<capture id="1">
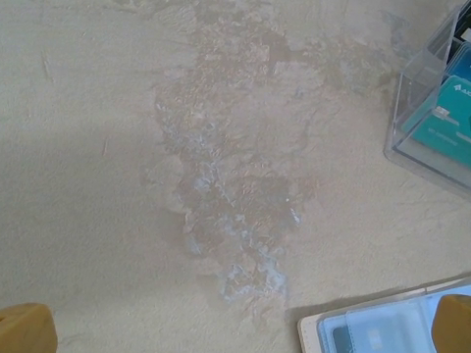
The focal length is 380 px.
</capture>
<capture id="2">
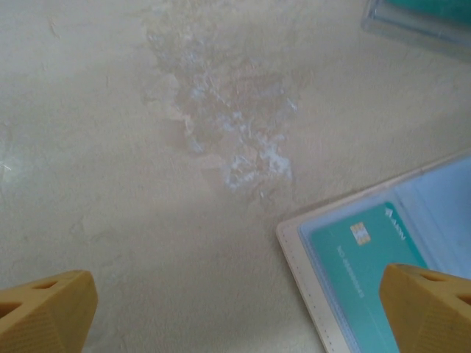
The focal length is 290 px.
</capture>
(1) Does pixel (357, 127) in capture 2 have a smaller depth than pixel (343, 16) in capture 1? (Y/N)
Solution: Y
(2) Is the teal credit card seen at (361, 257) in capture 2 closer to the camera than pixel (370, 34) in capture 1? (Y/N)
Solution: Y
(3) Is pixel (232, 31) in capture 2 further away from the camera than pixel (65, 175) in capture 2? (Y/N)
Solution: Y
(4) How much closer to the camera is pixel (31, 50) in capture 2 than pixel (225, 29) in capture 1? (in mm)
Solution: 92
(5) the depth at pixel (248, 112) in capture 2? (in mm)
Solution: 191
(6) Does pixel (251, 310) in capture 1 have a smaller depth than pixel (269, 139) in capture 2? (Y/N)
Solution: N
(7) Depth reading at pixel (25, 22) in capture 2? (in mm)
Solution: 211
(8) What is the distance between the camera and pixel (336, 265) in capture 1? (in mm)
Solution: 246
